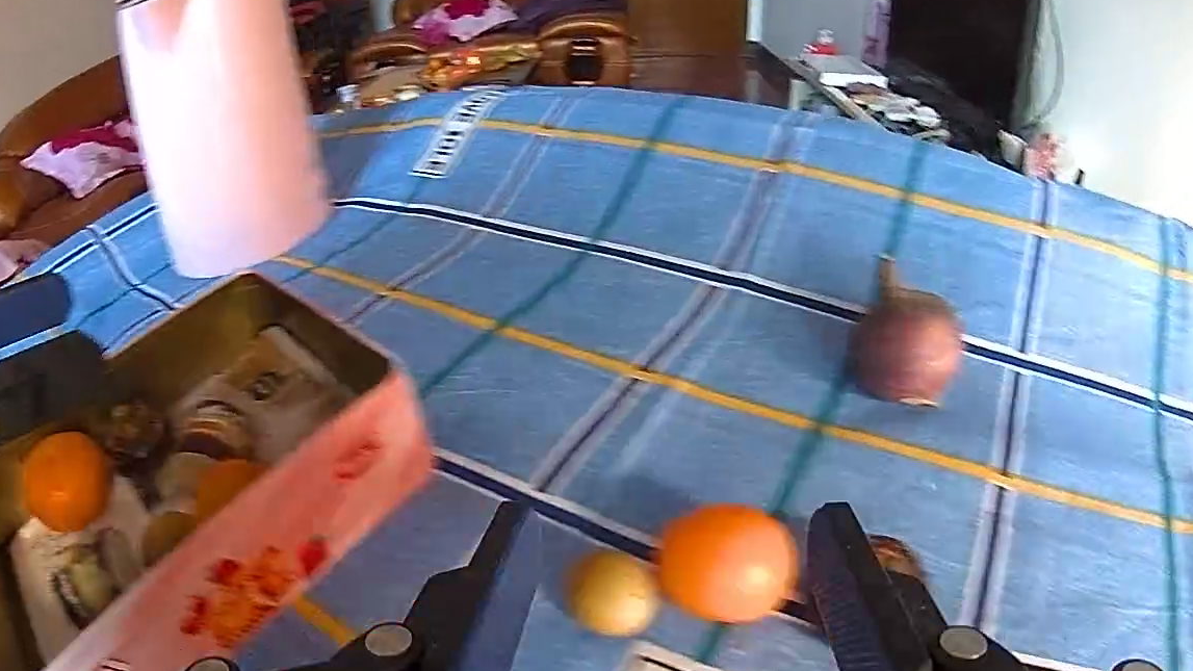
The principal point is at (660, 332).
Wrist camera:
What is the camera-relative position of the pink kettle, in centimetres, with the axes x right, y down, z forward? -28.8, -12.8, 32.2
